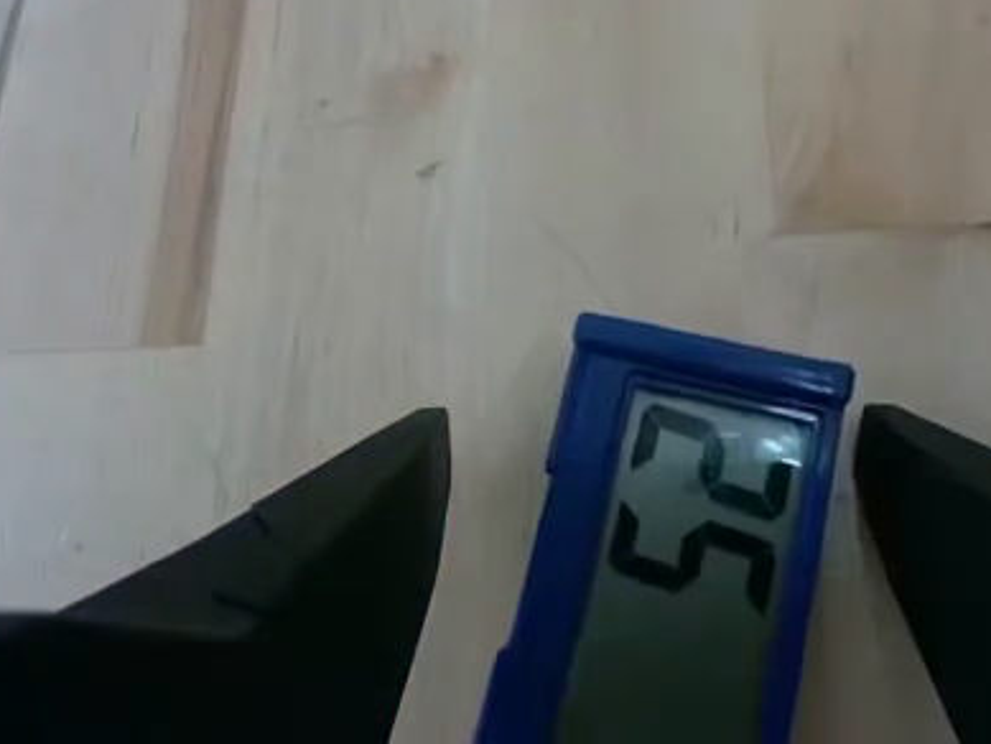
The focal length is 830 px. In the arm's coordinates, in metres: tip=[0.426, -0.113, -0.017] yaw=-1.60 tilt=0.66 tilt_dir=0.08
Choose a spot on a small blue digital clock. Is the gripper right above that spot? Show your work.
Small blue digital clock: at (681, 541)
Going straight down, the gripper lands at: (661, 437)
Gap right in the image: about 0.001 m
Gap up in the image: about -0.014 m
Image right, in the arm's axes = (cos(yaw), sin(yaw)) = (cos(-1.60), sin(-1.60)) = (-0.029, -1.000)
Image up, in the arm's axes = (-sin(yaw), cos(yaw)) = (1.000, -0.029)
Move = gap right * image right + gap up * image up = 0.001 * (-0.029, -1.000) + (-0.014) * (1.000, -0.029) = (-0.014, -0.001) m
Goal = tip + move = (0.426, -0.113) + (-0.014, -0.001) = (0.412, -0.114) m
Length of the move = sqrt((-0.014)^2 + (-0.001)^2) = 0.014 m
Lined up (within 0.02 m)? 0.014 < 0.02, so yes
